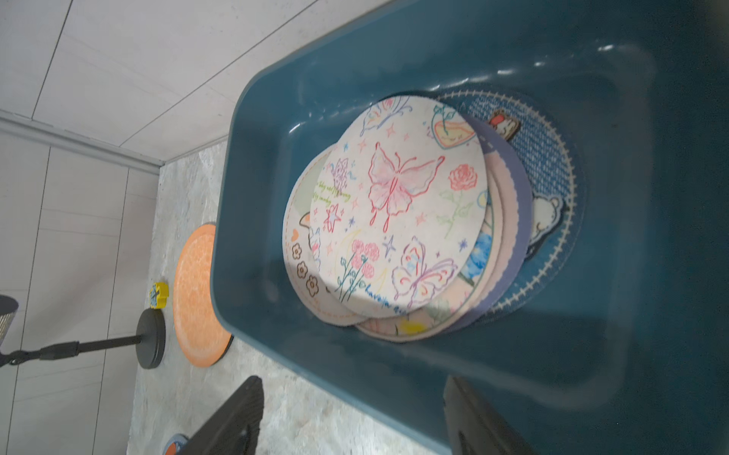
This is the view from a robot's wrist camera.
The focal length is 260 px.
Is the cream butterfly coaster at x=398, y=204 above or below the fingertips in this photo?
above
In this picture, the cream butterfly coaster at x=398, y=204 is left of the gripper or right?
right
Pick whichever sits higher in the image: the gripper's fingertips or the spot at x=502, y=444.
the gripper's fingertips
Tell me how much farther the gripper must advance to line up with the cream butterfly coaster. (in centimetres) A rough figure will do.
approx. 15 centimeters
